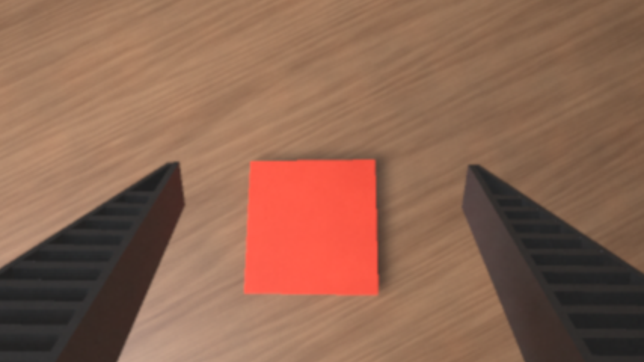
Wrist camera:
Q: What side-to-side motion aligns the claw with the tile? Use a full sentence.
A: To be in line with the tile, the fingertips should slide 0.005 m to the left.
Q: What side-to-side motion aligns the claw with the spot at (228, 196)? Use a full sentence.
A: To be in line with the spot at (228, 196), the fingertips should slide 0.038 m to the left.
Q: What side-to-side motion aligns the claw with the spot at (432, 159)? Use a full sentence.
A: To be in line with the spot at (432, 159), the fingertips should slide 0.042 m to the right.
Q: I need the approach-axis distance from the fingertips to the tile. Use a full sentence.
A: The fingertips would draw level with the tile after a forward move of 0.034 m.
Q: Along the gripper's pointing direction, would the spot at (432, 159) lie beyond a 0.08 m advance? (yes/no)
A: no
